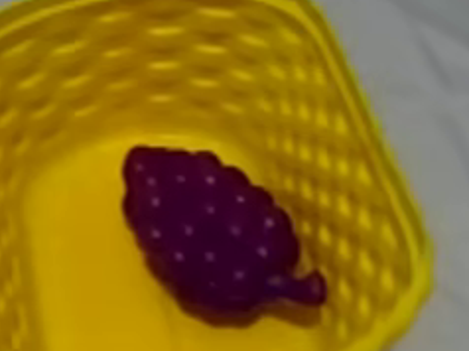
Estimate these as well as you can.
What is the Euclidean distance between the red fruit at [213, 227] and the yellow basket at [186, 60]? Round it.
10cm.
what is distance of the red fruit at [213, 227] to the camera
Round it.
34cm.
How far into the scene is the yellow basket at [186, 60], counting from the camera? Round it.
39cm.
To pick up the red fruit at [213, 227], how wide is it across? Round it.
6cm.
